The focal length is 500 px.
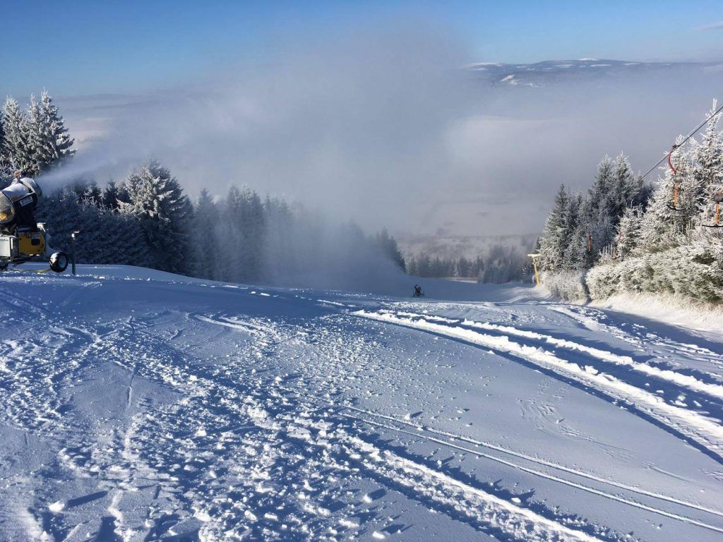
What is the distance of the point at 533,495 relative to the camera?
144 inches

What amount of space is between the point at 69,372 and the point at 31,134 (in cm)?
3719

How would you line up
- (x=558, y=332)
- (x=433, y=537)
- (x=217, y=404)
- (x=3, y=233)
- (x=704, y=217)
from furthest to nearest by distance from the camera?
(x=704, y=217) > (x=3, y=233) > (x=558, y=332) > (x=217, y=404) > (x=433, y=537)

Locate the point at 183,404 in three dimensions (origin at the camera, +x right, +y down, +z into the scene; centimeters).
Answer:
(-190, 142, 530)

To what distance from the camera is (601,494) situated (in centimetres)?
370

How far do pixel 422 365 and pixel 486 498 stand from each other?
361 centimetres

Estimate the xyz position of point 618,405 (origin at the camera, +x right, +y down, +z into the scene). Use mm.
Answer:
(2899, 1519, 5633)

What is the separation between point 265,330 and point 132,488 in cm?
553

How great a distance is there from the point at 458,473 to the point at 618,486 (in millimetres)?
1209

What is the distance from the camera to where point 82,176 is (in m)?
15.7

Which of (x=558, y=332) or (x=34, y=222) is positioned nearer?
(x=558, y=332)

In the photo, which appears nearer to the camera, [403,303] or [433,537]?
[433,537]

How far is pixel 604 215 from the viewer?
43.0 metres

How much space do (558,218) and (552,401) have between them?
48.3 m

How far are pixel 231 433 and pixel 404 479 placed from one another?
66.7 inches

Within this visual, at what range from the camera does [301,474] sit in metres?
3.89

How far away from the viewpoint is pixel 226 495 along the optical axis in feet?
11.8

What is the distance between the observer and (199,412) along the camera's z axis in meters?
5.08

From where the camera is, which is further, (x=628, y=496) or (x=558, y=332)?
(x=558, y=332)

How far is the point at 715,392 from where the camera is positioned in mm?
6250

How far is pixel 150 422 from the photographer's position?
482cm

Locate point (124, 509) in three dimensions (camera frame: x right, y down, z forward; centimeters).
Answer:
(-162, 163, 341)

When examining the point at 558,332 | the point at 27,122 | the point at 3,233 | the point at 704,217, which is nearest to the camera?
the point at 558,332
